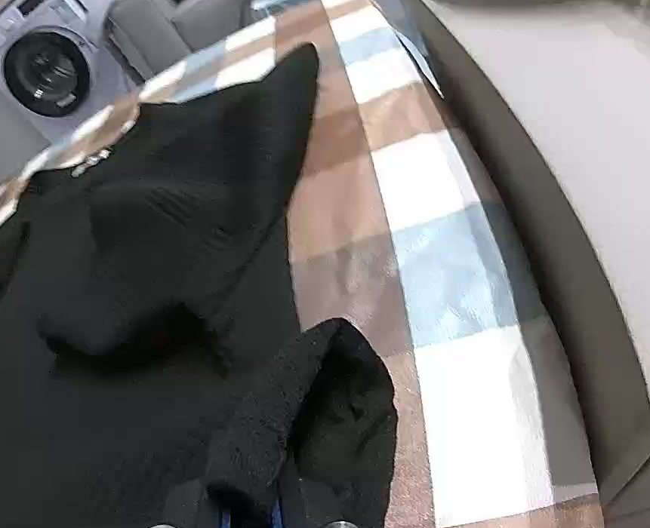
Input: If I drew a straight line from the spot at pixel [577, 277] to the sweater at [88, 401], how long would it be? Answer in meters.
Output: 0.219 meters
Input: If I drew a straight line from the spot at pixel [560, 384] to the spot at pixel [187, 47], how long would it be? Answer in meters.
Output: 2.132 meters
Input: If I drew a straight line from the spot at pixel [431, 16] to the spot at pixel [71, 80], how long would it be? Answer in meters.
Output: 2.501 meters
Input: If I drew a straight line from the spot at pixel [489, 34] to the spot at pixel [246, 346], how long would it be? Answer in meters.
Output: 0.189 meters
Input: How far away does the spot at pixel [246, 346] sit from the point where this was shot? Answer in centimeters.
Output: 18.6 centimeters
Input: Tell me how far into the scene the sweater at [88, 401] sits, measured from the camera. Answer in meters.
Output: 0.203 meters
